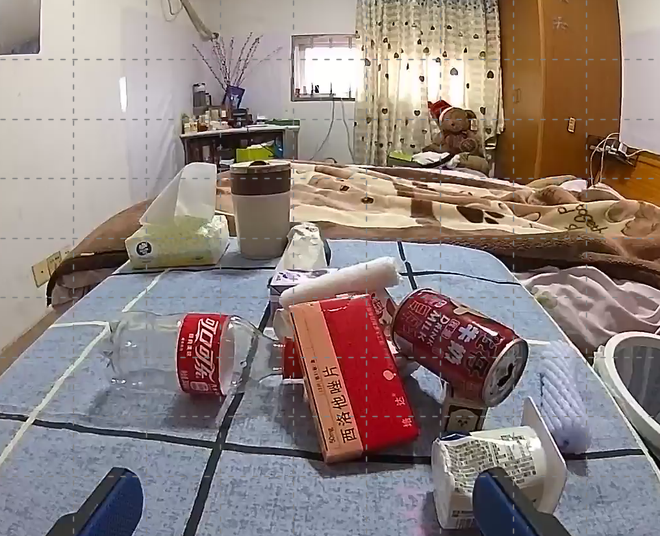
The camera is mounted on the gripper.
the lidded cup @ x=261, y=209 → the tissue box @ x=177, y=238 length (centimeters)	12.0
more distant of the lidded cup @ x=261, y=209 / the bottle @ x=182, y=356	lidded cup
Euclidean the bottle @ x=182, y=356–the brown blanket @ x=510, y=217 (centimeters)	102.4
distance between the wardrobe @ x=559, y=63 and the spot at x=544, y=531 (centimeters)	242.6
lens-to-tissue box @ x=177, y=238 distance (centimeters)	51.9
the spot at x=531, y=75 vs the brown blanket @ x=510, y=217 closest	brown blanket @ x=510, y=217
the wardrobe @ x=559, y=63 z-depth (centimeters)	174.6
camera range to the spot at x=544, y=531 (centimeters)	6.5
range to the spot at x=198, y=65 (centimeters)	255.2
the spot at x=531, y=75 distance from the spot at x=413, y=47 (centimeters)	88.8
